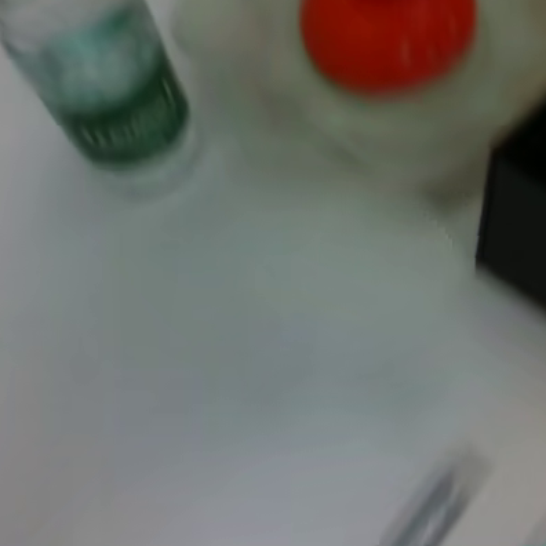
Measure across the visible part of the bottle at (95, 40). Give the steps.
Actual size ≈ 5.7 cm
Edges: (28, 80), (148, 10)
Apparent size = sqrt((148 - 28)^2 + (80 - 10)^2) = 139 px
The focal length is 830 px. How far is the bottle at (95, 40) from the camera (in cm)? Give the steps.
Distance from the camera = focal length * actual size / apparent size = 830 * 5.7 / 139 = 34.0 cm
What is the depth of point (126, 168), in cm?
39.3
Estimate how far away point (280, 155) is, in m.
0.431
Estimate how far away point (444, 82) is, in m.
0.429
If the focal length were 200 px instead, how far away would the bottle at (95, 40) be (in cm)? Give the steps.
Distance from the camera = focal length * actual size / apparent size = 200 * 5.7 / 139 = 8.2 cm
